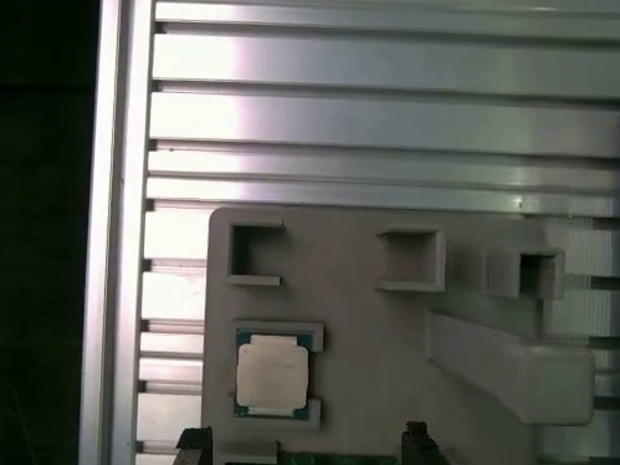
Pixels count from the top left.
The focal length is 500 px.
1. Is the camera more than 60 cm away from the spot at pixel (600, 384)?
no
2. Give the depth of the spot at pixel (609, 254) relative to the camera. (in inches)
around 13.3 in
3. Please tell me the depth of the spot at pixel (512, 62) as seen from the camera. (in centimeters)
around 34.2 cm
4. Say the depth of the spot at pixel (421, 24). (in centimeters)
around 34.0 cm
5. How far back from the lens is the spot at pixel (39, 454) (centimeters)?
around 108.3 cm
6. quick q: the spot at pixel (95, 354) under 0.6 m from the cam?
yes
